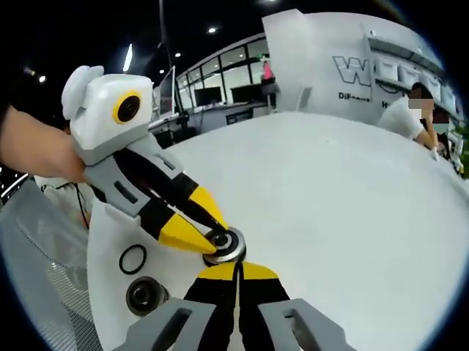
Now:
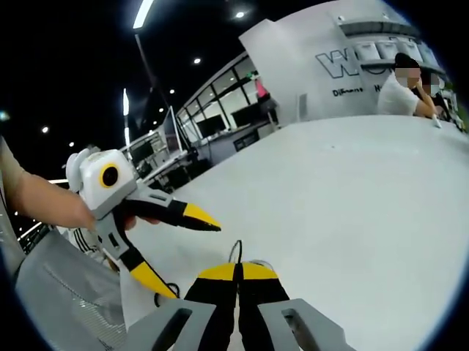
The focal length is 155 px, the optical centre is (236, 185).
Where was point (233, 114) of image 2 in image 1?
[232, 89]
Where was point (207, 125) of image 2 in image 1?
[203, 94]
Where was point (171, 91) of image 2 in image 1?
[177, 55]
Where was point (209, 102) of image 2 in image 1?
[212, 72]
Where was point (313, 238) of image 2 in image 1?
[295, 224]
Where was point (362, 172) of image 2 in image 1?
[352, 174]
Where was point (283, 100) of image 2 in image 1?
[286, 87]
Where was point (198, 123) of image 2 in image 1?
[195, 91]
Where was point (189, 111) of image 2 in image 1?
[189, 77]
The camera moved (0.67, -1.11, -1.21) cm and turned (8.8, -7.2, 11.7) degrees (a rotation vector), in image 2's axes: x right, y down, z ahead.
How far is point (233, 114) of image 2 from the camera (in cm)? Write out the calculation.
Same point in image 1: (232, 89)
Lens distortion: too large to triangulate
Depth: about 339.0 cm
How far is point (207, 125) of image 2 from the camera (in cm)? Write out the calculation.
Same point in image 1: (203, 94)
Lens distortion: too large to triangulate
Depth: about 253.9 cm
